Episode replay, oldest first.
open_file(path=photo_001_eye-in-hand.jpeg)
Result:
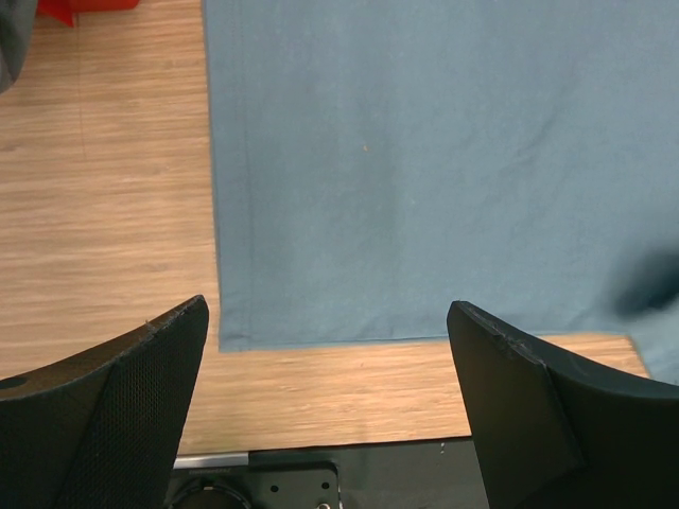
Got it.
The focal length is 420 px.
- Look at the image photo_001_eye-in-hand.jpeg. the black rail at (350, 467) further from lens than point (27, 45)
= Yes.
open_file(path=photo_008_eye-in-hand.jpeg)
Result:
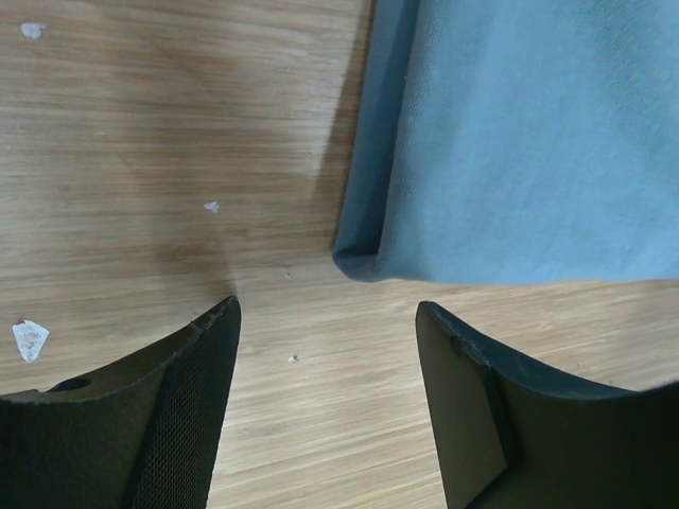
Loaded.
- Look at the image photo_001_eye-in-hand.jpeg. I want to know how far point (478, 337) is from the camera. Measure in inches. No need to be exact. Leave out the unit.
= 5
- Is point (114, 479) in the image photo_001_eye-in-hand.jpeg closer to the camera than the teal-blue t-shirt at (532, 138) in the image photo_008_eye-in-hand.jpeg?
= Yes.
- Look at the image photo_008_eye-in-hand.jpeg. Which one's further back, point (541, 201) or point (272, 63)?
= point (541, 201)
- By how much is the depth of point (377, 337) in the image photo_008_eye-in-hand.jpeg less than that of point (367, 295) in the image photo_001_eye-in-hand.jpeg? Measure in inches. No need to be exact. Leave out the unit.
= 5
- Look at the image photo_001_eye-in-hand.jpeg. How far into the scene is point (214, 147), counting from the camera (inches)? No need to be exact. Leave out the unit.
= 11
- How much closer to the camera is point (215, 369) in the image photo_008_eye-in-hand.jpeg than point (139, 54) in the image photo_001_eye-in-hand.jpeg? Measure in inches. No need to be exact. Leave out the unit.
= 6
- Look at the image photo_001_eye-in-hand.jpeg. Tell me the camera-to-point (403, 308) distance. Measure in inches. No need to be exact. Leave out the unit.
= 12
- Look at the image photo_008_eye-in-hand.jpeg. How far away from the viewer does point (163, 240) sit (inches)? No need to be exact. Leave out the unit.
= 5
